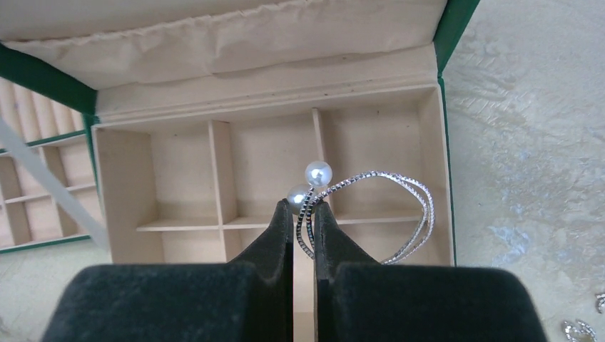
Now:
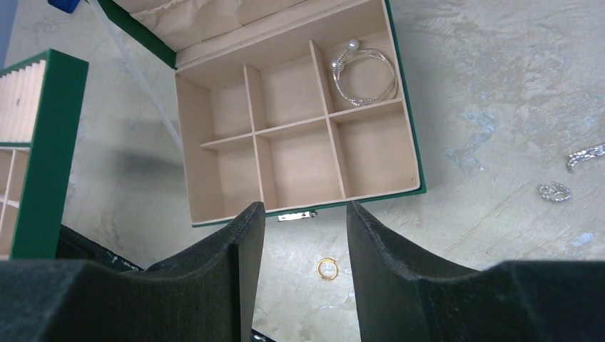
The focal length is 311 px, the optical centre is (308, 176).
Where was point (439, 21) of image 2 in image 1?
[480, 103]
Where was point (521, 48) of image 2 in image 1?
[570, 159]
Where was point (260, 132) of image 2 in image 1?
[229, 227]
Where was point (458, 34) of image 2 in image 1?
[500, 126]
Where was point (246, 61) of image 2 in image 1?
[213, 119]
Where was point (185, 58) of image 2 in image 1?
[114, 106]
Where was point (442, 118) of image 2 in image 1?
[467, 228]
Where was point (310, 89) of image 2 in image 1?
[302, 163]
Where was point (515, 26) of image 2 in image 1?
[568, 131]
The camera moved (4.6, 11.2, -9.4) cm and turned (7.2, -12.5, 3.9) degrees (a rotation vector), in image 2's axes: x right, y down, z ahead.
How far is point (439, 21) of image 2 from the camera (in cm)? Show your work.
Match in image 1: (480, 103)
Lens distortion: small
Corrected for the turn = (480, 103) rotated by (-7.2, 12.5, -3.9) degrees = (571, 120)
Parallax in x = 571 − 439 = 132 px
Pixels from centre = 571 − 308 = 263 px
Depth = (focal length × move right − pixels from centre × move ahead) / parallax = (311 × 4.6 − 263 × (-9.4)) / 132 = (1430.6 − (-2472.2)) / 132 = 3902.8 / 132 = 29.6 cm
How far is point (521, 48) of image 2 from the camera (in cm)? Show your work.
Match in image 1: (570, 159)
Lens distortion: small
Corrected for the turn = (570, 159) rotated by (-7.2, 12.5, -3.9) degrees = (713, 174)
Parallax in x = 713 − 521 = 192 px
Pixels from centre = 713 − 308 = 405 px
Depth = (focal length × move right − pixels from centre × move ahead) / parallax = (311 × 4.6 − 405 × (-9.4)) / 192 = (1430.6 − (-3807)) / 192 = 5237.6 / 192 = 27.3 cm
